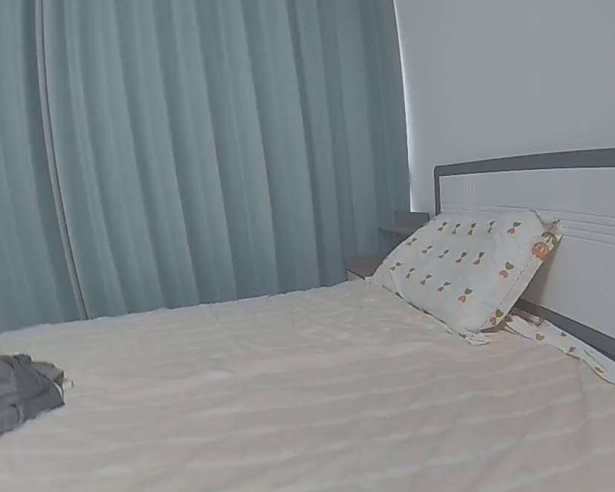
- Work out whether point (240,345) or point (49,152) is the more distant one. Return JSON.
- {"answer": "point (49,152)"}
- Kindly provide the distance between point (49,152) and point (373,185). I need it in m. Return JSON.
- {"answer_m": 1.55}
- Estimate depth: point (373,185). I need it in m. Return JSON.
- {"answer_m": 1.94}
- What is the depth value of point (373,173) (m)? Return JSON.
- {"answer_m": 1.93}
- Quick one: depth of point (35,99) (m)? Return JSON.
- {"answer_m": 1.52}
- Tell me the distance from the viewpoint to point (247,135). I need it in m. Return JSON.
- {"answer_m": 1.73}
